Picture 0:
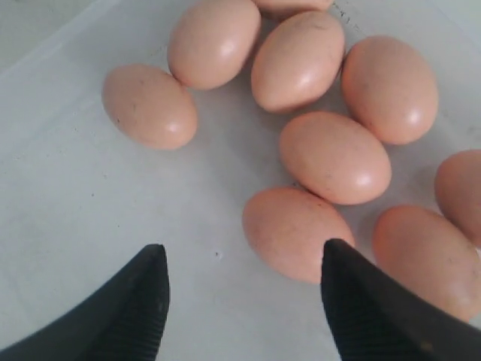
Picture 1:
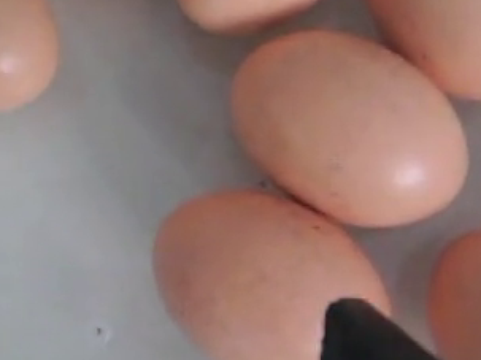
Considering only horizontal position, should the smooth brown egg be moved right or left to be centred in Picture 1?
left
